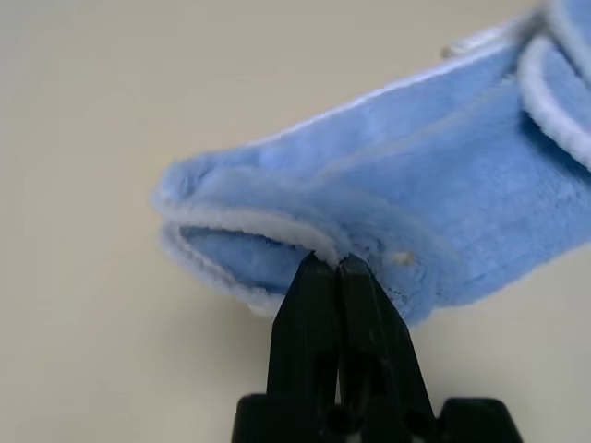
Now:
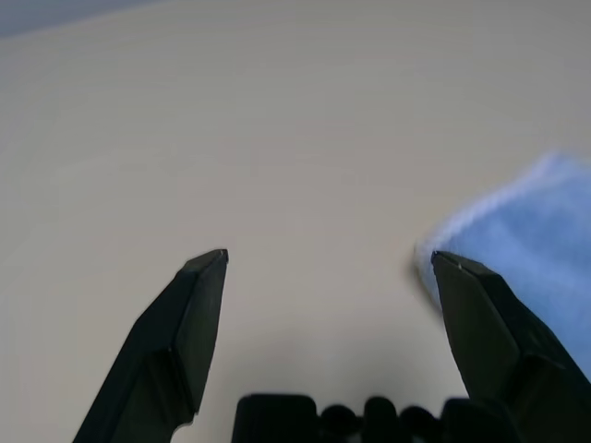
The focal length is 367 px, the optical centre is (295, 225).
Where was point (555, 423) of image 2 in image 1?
on the gripper
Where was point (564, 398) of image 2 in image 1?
on the gripper
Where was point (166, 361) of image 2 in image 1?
on the gripper
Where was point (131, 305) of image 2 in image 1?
[98, 86]
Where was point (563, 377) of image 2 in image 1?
on the gripper
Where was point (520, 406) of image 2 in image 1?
on the gripper
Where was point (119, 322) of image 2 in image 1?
[84, 105]
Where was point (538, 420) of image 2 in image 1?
on the gripper
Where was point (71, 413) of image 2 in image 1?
[33, 200]
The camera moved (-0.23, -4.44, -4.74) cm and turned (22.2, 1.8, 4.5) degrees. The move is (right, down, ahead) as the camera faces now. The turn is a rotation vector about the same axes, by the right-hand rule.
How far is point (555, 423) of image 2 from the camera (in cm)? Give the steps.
Same point in image 1: it moves with the camera, so can't triangulate
Depth ≈ 6.8 cm
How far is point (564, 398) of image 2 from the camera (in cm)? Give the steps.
Same point in image 1: it moves with the camera, so can't triangulate
Depth ≈ 6.7 cm
